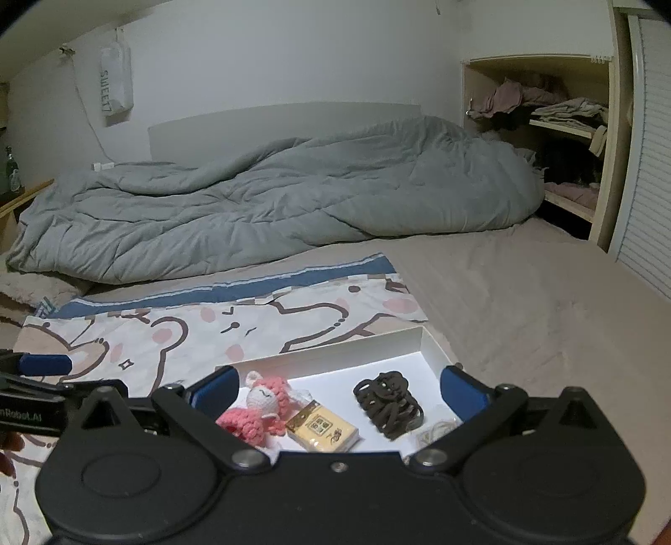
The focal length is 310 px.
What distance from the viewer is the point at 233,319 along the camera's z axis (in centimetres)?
56.8

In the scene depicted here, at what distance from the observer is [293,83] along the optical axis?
3.415 ft

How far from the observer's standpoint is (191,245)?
74.4 centimetres

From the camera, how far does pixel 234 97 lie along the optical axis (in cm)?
101.4

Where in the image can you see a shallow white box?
(331,344)

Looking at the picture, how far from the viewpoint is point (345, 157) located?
100.2cm

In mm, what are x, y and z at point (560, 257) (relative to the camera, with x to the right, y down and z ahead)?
(603, -92, 707)

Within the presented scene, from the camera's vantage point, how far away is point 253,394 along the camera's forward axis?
1.188ft

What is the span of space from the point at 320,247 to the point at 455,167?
54.3 cm

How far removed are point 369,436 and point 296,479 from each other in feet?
1.110

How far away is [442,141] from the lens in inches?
41.37

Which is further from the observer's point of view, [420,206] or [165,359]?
[420,206]

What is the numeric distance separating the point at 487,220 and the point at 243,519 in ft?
3.233

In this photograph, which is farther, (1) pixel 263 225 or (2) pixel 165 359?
(1) pixel 263 225

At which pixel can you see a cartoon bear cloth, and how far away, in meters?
(139, 336), 0.517 meters

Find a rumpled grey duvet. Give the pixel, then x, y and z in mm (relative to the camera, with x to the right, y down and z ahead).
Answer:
(273,197), at (-197, -265, 847)

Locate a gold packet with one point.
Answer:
(323, 430)

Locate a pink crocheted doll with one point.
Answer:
(262,409)

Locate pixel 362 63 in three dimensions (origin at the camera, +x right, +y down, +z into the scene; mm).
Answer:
(82, -948, 1045)

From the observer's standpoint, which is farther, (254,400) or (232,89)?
(232,89)

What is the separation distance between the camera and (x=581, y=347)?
1.468ft

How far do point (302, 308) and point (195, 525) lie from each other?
1.808 ft
